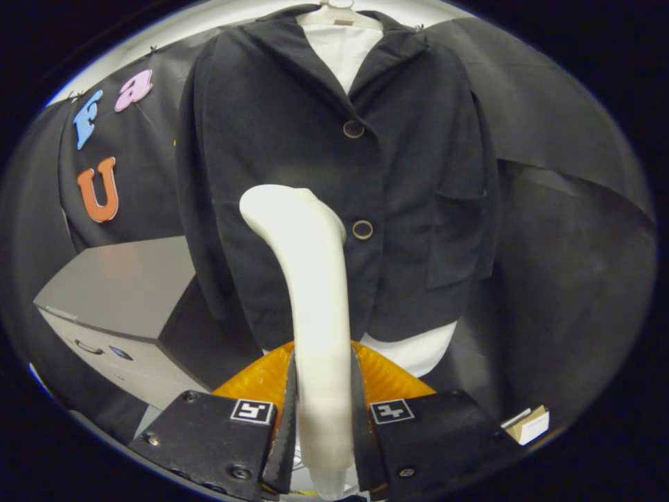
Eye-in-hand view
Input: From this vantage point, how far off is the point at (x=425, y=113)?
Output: Around 19.9cm.
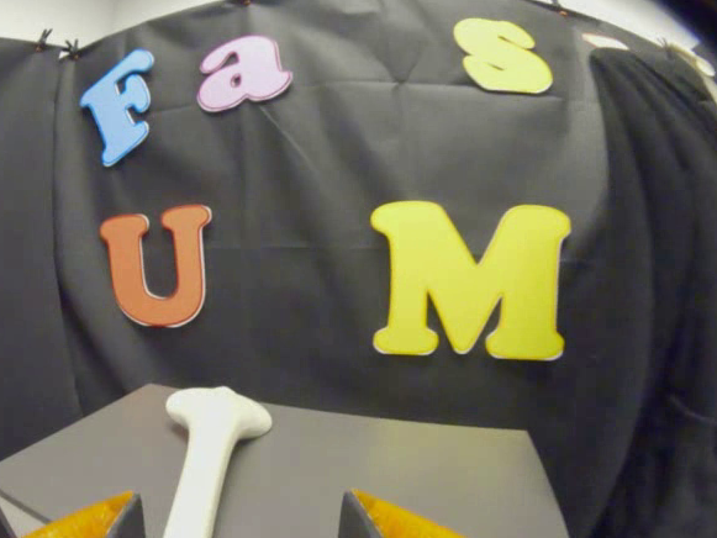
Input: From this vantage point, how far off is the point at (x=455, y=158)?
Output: Around 68.5cm.
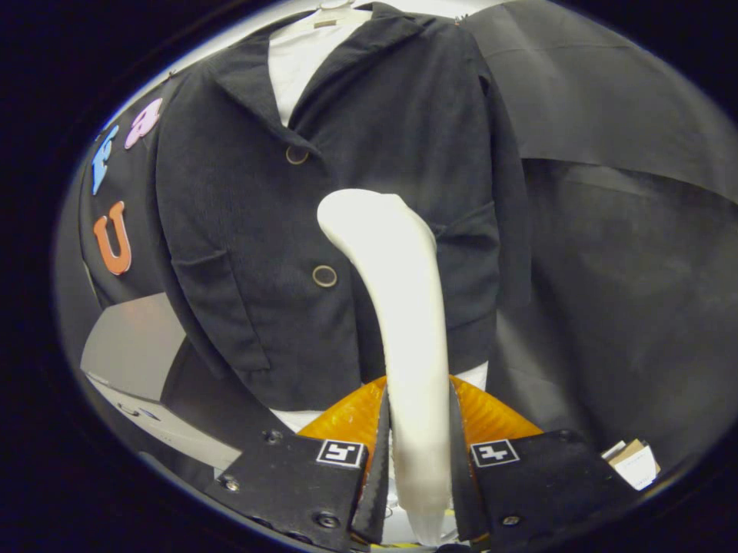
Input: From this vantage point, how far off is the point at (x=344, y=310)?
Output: Around 23.2cm.
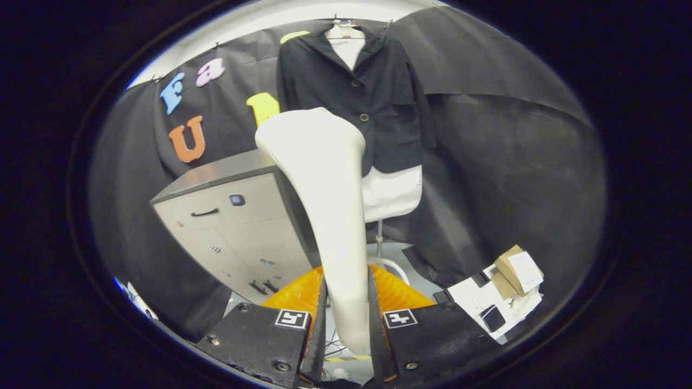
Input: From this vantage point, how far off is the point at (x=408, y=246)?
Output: Around 138.1cm.
